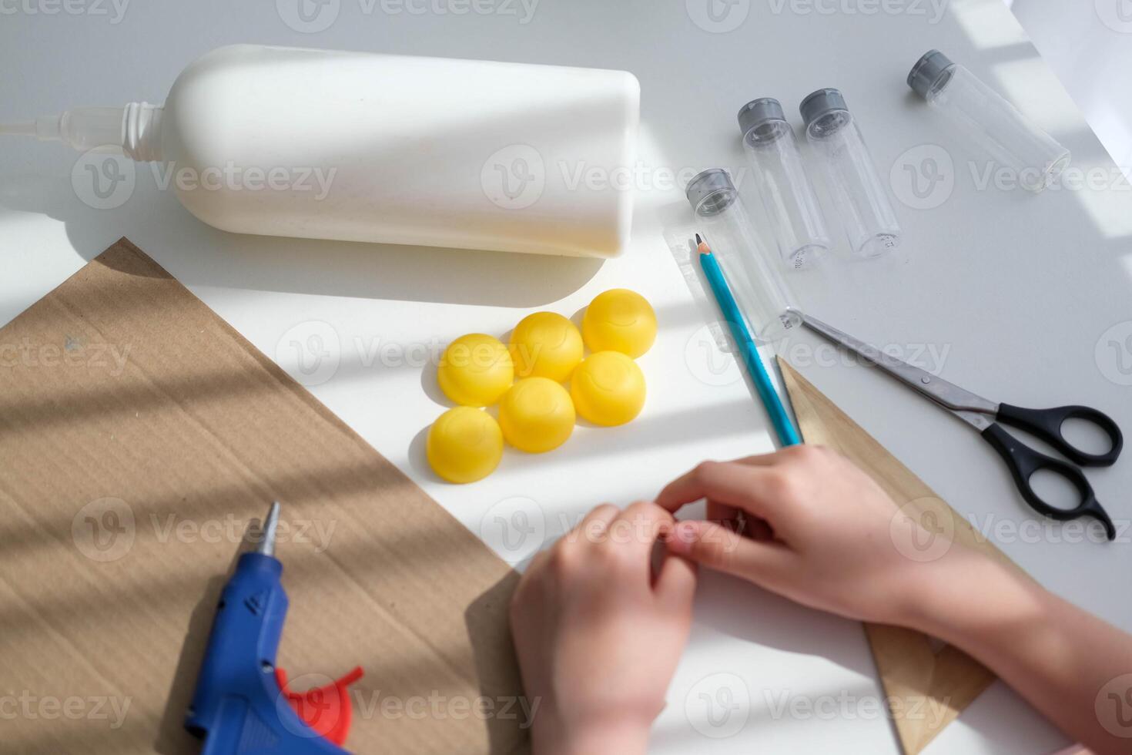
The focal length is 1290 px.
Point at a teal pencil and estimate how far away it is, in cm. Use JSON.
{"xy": [746, 344], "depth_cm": 58.5}
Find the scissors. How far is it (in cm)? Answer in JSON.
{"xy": [1003, 439], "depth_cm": 56.4}
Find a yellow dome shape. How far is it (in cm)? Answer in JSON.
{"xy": [619, 323], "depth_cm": 57.5}
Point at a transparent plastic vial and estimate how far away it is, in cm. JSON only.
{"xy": [743, 256], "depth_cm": 61.3}
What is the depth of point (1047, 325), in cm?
59.9
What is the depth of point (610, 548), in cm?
51.7
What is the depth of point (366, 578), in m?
0.53
